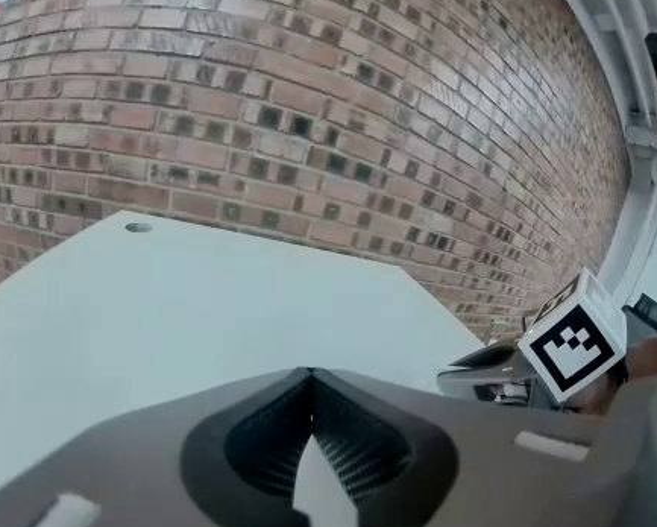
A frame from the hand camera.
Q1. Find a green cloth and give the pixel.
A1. I can't tell, because I don't see any green cloth.

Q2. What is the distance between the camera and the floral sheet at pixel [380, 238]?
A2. There isn't a floral sheet in this view.

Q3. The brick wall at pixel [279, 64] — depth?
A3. 16 inches.

